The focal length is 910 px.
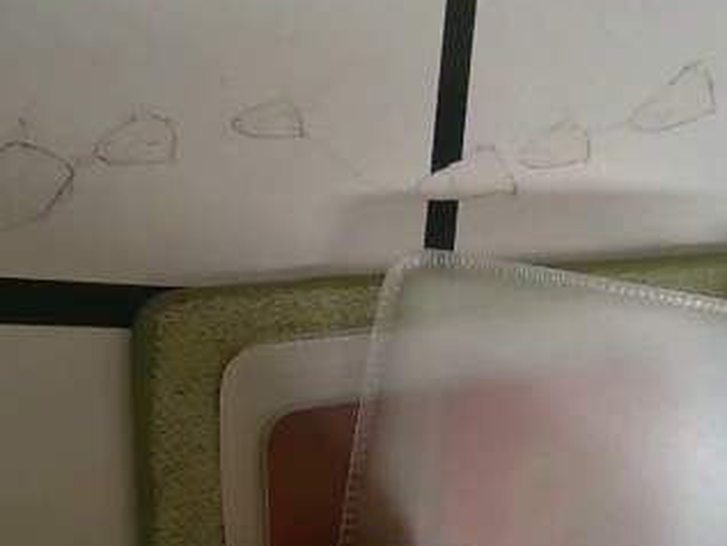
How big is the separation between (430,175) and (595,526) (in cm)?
4.5

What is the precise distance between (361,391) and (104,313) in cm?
2.7

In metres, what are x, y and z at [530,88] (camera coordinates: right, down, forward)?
(0.019, -0.021, 0.103)

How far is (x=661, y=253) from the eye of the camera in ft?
0.377

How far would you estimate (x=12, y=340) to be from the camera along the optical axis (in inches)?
3.09

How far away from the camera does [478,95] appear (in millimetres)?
100

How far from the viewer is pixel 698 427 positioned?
0.360 ft

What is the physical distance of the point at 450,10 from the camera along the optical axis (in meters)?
0.097

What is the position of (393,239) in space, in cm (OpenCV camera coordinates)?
(0.3, -0.3, 9.6)

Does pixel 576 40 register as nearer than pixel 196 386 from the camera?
No

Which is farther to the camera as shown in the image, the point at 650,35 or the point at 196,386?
the point at 650,35

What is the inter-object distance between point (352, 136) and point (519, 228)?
0.94 inches

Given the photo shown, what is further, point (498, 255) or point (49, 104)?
point (498, 255)

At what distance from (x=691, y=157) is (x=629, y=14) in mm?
21

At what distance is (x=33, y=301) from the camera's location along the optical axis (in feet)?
0.259

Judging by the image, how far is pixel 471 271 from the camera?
0.097 m

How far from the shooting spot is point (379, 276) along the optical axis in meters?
0.095

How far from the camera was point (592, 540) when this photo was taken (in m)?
0.105

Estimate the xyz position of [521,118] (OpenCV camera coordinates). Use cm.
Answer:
(1.8, -1.8, 10.3)

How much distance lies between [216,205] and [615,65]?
0.176 feet
